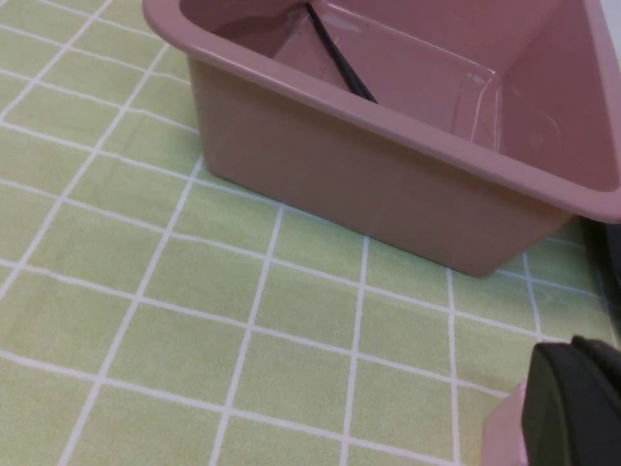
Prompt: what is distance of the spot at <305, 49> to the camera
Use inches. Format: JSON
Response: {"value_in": 16.5}

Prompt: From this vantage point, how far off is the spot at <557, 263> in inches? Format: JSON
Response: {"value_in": 13.2}

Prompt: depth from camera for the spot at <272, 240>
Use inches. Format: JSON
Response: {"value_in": 11.3}

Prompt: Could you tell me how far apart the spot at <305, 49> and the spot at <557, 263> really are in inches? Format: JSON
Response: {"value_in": 8.9}

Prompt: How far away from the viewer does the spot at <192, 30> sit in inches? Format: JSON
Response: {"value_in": 9.0}

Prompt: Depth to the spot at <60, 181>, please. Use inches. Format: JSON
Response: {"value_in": 10.9}

